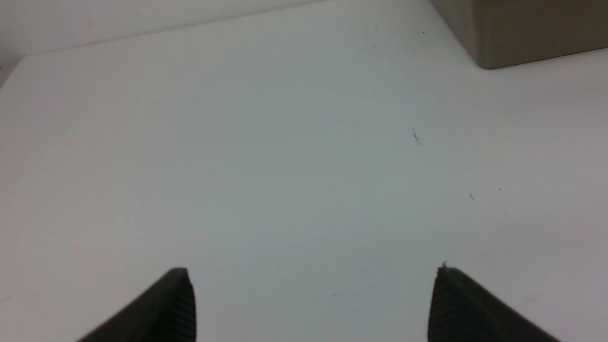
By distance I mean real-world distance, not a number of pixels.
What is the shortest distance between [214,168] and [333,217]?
109 millimetres

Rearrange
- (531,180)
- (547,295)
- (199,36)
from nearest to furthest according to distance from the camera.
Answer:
(547,295), (531,180), (199,36)

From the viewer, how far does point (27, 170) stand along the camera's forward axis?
1.328ft

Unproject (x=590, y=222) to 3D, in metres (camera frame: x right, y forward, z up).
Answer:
(0.169, 0.284, -0.030)

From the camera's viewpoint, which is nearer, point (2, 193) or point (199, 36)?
point (2, 193)

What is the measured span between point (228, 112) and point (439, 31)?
0.723ft

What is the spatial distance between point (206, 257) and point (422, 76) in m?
0.242

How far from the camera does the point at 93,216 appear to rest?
35.1cm

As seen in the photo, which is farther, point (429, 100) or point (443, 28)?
point (443, 28)

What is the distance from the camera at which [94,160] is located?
0.401 meters

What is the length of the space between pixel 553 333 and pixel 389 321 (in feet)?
0.265

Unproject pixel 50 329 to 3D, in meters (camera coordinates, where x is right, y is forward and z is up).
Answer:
(-0.152, 0.285, -0.095)

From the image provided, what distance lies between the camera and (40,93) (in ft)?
1.633

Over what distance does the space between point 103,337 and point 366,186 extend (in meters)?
0.262

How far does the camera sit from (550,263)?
0.268 m

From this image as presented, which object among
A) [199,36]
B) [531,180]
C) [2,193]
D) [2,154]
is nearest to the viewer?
[531,180]

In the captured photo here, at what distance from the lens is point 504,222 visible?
0.959 feet

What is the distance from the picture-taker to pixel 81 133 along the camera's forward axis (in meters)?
0.433

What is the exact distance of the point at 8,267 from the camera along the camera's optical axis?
0.327 meters

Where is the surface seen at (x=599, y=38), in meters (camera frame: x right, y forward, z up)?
(0.238, 0.391, 0.107)

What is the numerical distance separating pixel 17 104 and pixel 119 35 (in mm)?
139

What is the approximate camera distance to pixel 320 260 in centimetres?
29.2

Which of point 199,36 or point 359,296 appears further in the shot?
point 199,36
